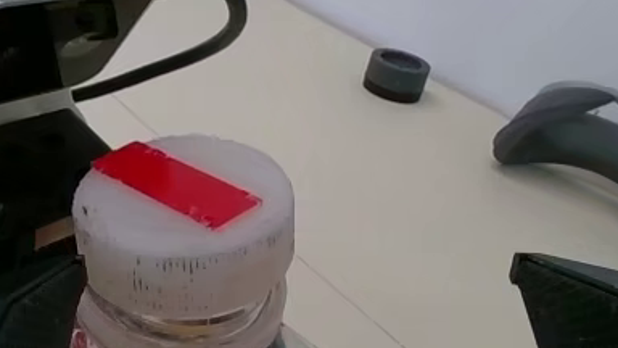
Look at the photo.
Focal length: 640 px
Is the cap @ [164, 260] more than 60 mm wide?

no

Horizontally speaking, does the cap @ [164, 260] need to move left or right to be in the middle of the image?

right

